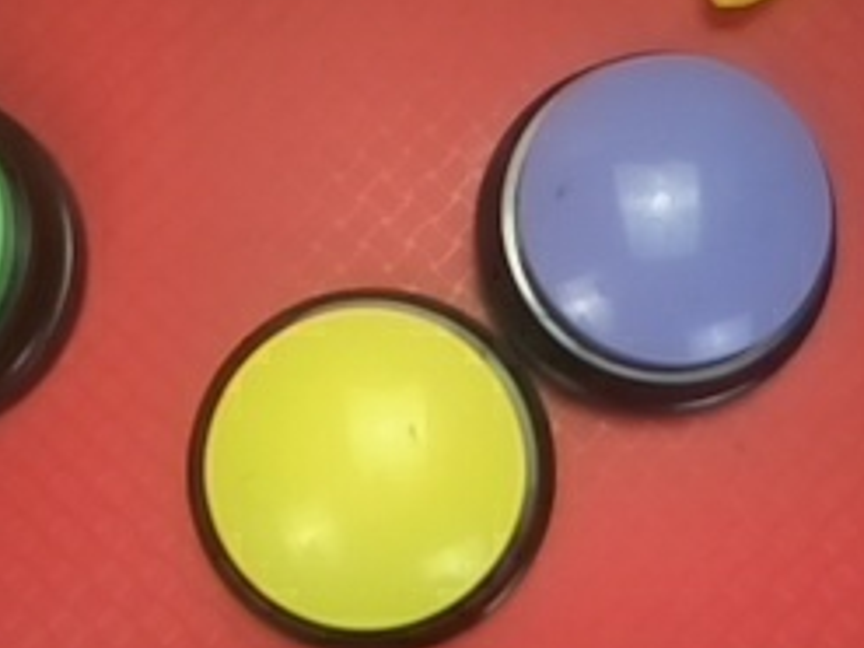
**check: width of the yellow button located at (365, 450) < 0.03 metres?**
no

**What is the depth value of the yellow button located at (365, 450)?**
The yellow button located at (365, 450) sits about 244 millimetres away.

